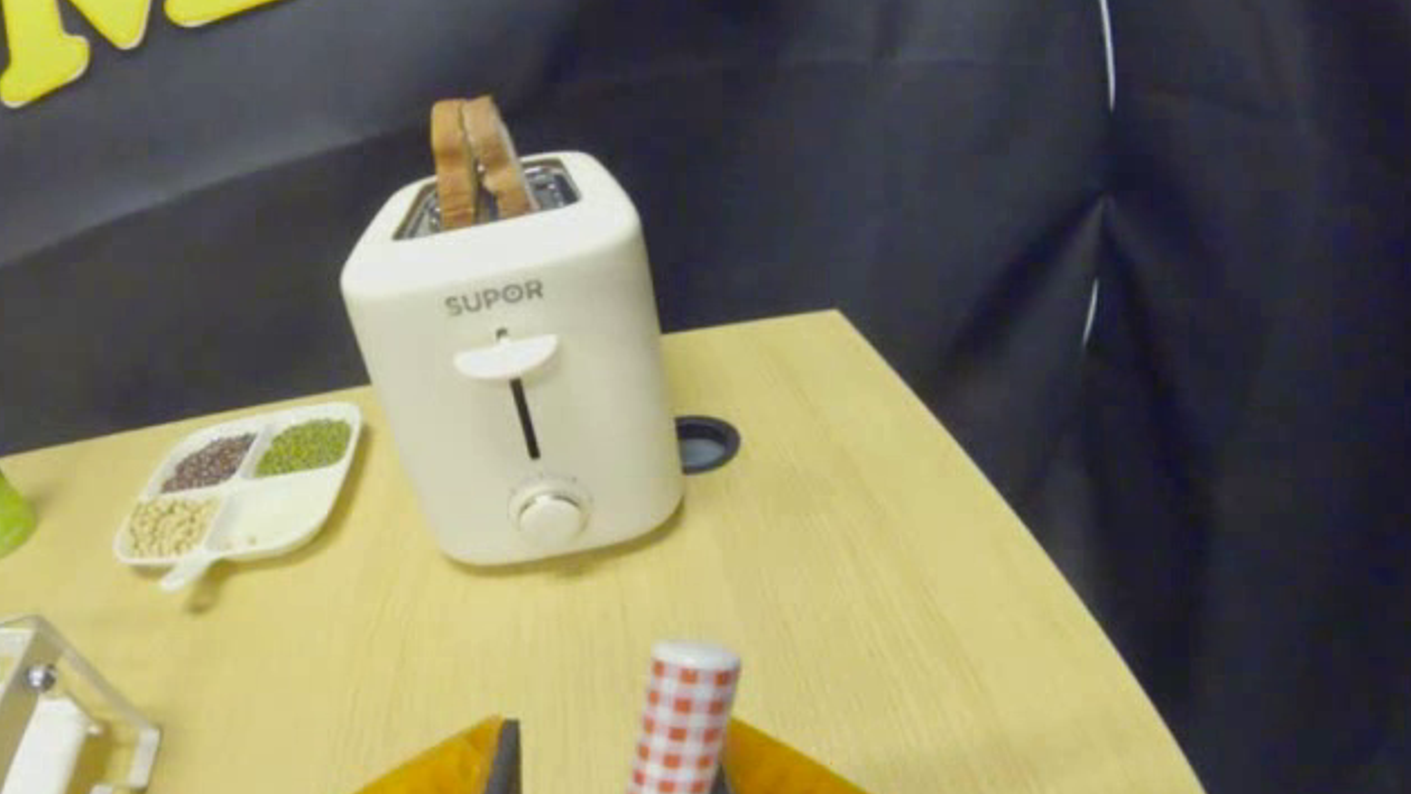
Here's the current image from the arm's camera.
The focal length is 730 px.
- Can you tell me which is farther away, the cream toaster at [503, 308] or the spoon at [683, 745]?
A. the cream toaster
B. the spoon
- A. the cream toaster
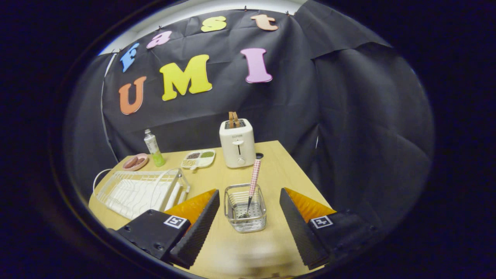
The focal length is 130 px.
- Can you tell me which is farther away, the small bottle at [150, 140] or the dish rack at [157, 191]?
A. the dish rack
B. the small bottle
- B. the small bottle
